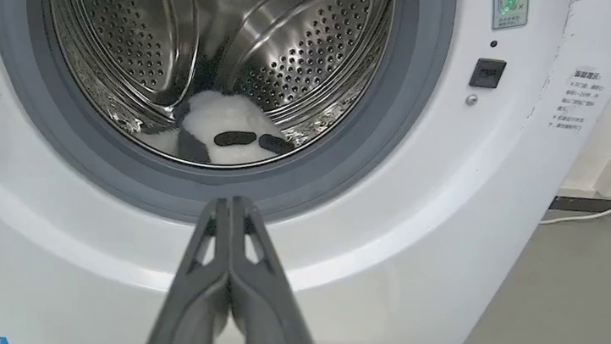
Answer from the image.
<question>Need depth of the surface at <147, 219> from the camera.</question>
<answer>0.374 m</answer>
<question>What distance separates the surface at <356, 112> from the drum at <228, 133>?</question>
<answer>0.173 m</answer>
<question>So how far is the surface at <601, 91> from the surface at <150, 226>?</question>
<answer>0.389 m</answer>
